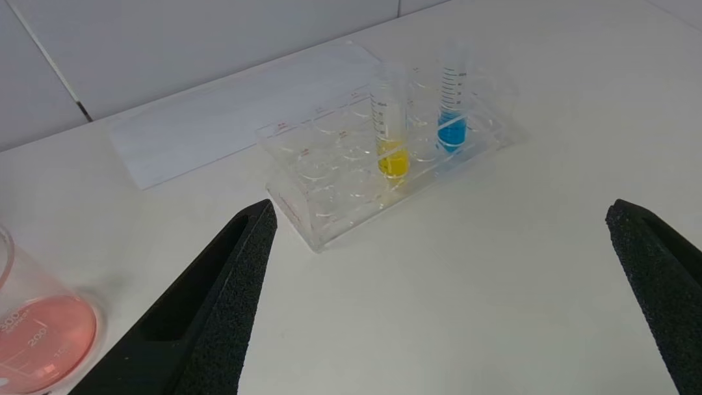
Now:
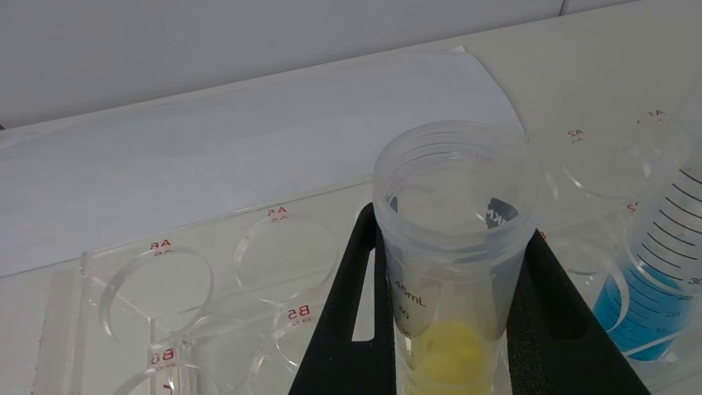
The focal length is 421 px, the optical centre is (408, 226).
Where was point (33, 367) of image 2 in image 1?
[201, 214]
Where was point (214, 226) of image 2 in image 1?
[257, 144]
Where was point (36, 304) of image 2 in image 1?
[184, 192]
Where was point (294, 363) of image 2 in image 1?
[325, 185]
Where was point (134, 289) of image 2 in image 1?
[231, 177]
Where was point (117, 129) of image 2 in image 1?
[170, 109]
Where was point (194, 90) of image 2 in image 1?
[203, 83]
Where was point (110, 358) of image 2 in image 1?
[237, 203]
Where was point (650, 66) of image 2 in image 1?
[448, 39]
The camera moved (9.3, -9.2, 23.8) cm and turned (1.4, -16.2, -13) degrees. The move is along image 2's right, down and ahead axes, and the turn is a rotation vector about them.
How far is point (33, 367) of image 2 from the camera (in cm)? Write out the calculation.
Match in image 1: (201, 214)
Lens distortion: small
Without the rotation = (201, 214) rotated by (-1.4, 16.2, 13) degrees = (339, 195)
Disparity in x = 339 - 33 = 306 px
Pixels from centre = 339 - 408 = -69 px
Depth = (focal length × move right - pixels from centre × move ahead) / disparity = (421 × 9.3 - (-69) × 23.8) / 306 = (3915.3 - (-1642.2)) / 306 = 5557.5 / 306 = 18.2 cm
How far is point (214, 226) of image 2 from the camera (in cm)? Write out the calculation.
Match in image 1: (257, 144)
Lens distortion: small
Without the rotation = (257, 144) rotated by (-1.4, 16.2, 13) degrees = (401, 142)
Disparity in x = 401 - 214 = 187 px
Pixels from centre = 401 - 408 = -7 px
Depth = (focal length × move right - pixels from centre × move ahead) / disparity = (421 × 9.3 - (-7) × 23.8) / 187 = (3915.3 - (-166.6)) / 187 = 4081.9 / 187 = 21.8 cm
